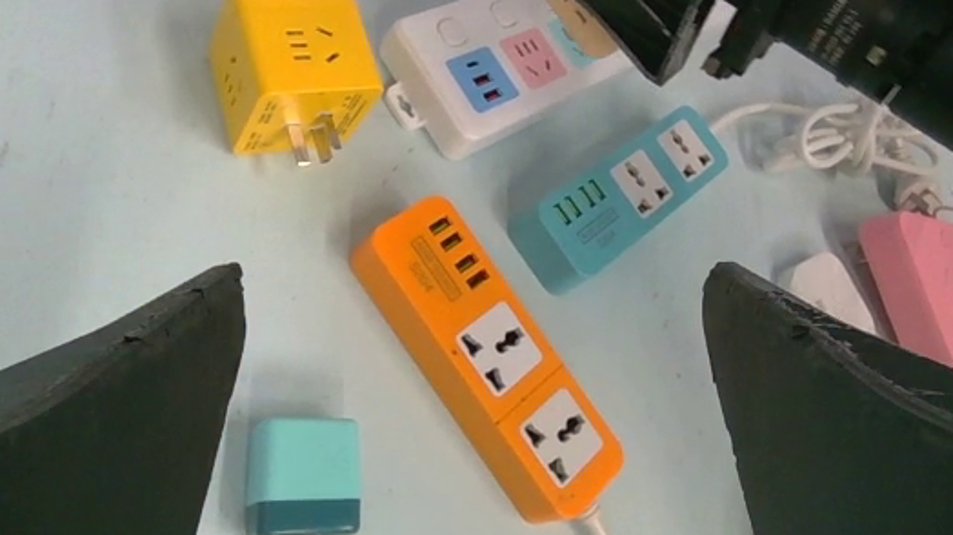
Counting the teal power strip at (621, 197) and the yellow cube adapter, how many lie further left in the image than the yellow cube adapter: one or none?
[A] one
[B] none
B

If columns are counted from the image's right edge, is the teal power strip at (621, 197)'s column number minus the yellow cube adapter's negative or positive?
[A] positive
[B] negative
B

